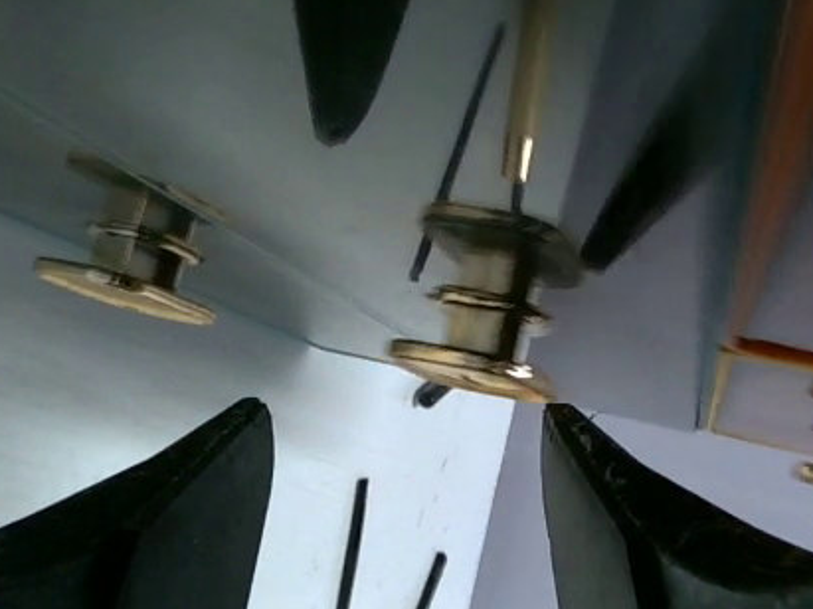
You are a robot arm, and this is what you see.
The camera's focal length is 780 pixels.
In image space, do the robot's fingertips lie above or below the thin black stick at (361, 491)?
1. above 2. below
1
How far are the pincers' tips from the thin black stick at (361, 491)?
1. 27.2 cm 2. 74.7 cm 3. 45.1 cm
1
